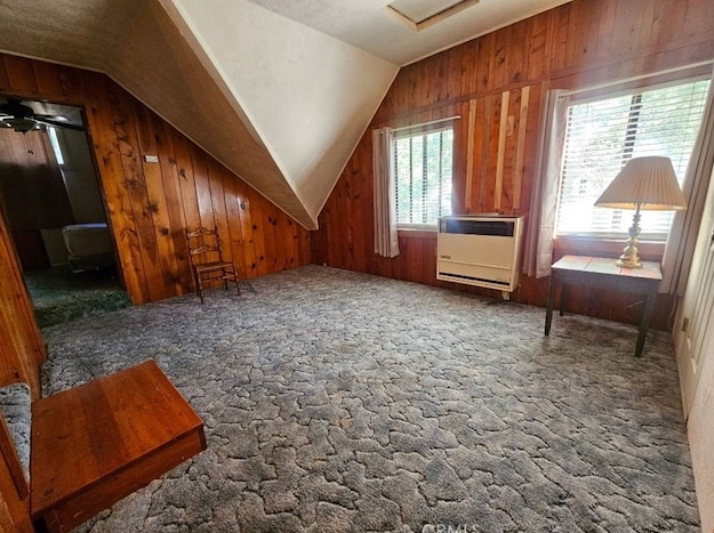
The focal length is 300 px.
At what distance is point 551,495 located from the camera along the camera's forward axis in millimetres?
1012

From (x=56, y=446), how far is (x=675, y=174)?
3380mm

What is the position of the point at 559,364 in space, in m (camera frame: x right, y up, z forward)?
(1.21, -0.59, 1.78)

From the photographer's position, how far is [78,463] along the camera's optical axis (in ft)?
3.41

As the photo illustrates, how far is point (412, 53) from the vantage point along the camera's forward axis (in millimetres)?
2873

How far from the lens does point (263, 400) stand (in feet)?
5.17

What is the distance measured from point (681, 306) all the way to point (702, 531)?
1616mm

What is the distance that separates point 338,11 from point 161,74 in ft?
4.92

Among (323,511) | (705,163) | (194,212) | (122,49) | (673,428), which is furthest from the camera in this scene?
(194,212)

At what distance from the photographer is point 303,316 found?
2.69 meters

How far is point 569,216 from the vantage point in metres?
2.44

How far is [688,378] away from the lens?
142 cm

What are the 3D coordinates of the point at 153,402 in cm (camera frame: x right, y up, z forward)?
(-91, -61, 134)

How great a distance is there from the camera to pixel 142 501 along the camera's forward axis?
105 centimetres

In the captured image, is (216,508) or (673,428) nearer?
(216,508)

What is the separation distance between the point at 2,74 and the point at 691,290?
16.4 ft

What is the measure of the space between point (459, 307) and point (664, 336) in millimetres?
1368

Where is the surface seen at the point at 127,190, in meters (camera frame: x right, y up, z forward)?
(-2.28, 0.76, 2.98)

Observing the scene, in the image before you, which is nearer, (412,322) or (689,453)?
(689,453)

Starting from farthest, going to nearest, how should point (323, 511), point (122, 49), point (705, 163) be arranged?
point (122, 49), point (705, 163), point (323, 511)

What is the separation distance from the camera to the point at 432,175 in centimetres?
322

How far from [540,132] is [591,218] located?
0.79 m

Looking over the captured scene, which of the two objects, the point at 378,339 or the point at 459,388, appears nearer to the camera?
the point at 459,388
